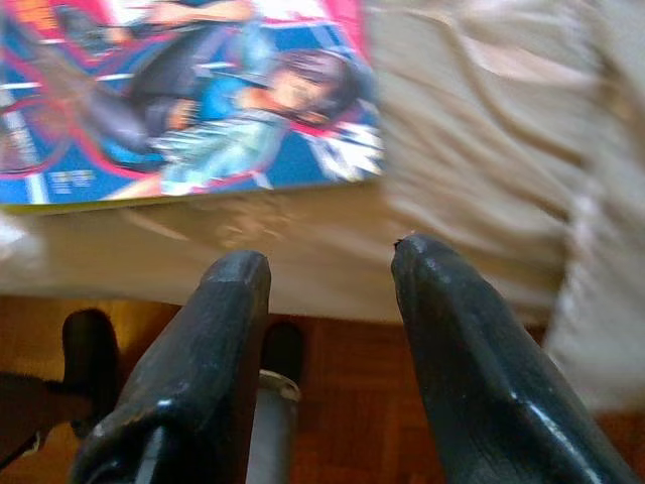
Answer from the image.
**Question:** Along the viewing direction, how far away is the spot at pixel [358, 145]? I need it in meters. Roughly is fine.
**Answer:** ~0.23m

**Question:** How much more depth does the spot at pixel [119, 21] have than the spot at pixel [267, 295]? I need it in meters. Roughly is fine.
**Answer:** ~0.14m

**Question:** Tell me which of the spot at pixel [28, 176] and the spot at pixel [209, 334] is more distant from the lens.
**Answer:** the spot at pixel [28, 176]

**Question:** Where along the depth axis is the spot at pixel [538, 145], counting from the camera? I need it in meters. Roughly is fine.
**Answer:** ~0.23m

**Question:** Is the spot at pixel [508, 136] less than 0.3m from the camera? Return a boolean.
**Answer:** true

